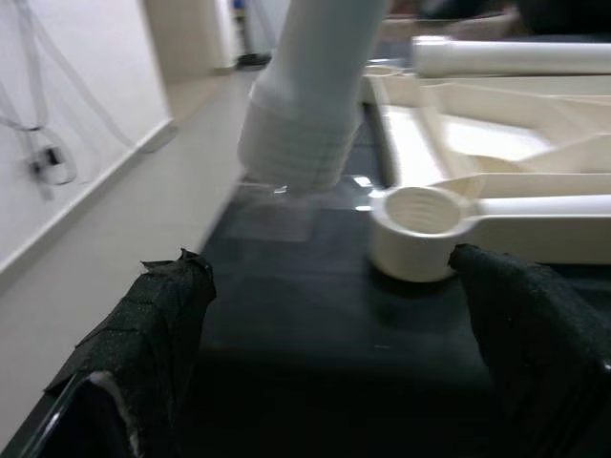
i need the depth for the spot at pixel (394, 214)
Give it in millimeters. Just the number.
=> 236
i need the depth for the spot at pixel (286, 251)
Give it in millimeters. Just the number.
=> 245
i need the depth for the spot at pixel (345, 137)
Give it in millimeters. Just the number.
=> 207
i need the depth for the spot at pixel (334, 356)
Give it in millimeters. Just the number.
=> 188
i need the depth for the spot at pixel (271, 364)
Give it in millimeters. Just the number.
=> 191
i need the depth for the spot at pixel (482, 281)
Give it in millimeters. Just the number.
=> 91
